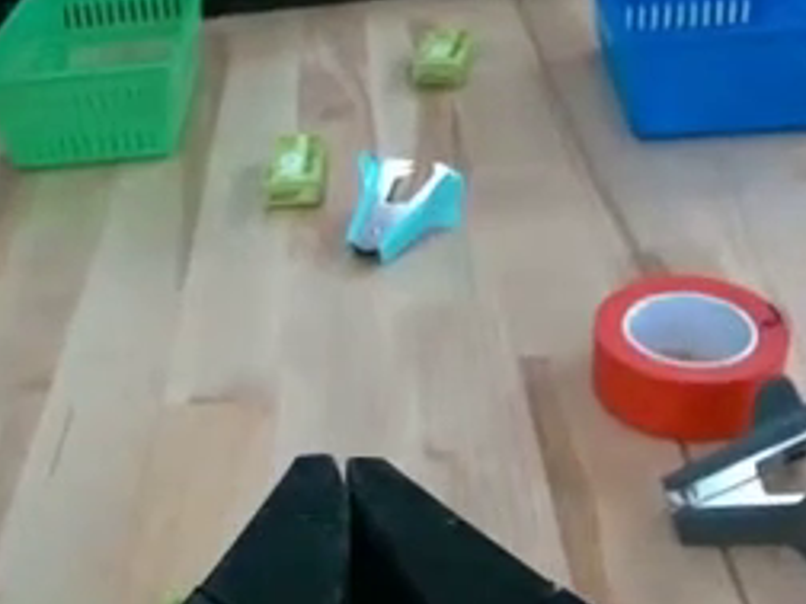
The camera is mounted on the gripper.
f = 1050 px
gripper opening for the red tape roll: 5.7 cm
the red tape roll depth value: 35.0 cm
